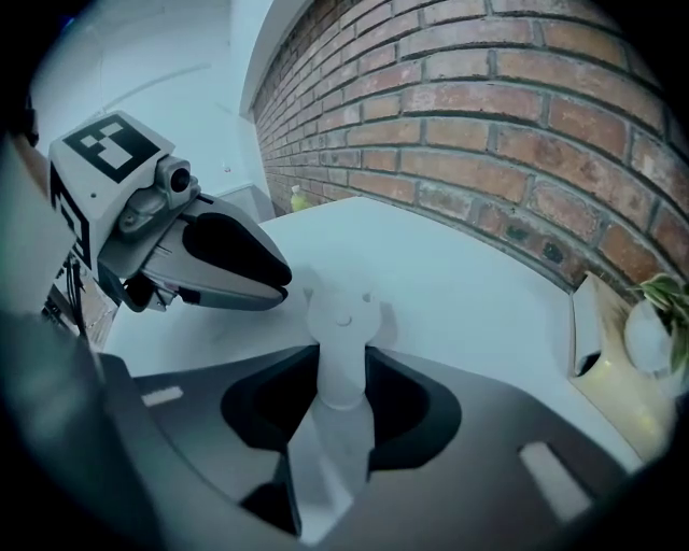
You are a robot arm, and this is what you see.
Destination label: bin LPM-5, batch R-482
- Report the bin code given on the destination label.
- The bin code on the label is LPM-5.
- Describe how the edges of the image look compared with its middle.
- The corners are dark and the view is curved, as with a fisheye lens, while the middle is brighter.
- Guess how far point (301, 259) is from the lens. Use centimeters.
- Somewhere near 20.7 cm.
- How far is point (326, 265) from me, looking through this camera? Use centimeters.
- Point (326, 265) sits about 19.5 cm away.
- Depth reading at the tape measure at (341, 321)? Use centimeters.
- That's 11.4 cm.
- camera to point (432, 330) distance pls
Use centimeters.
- Looks like 11.8 cm.
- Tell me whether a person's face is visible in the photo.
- No, none is visible.
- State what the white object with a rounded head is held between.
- It is held between the black pads of the gripper at the bottom of the view.
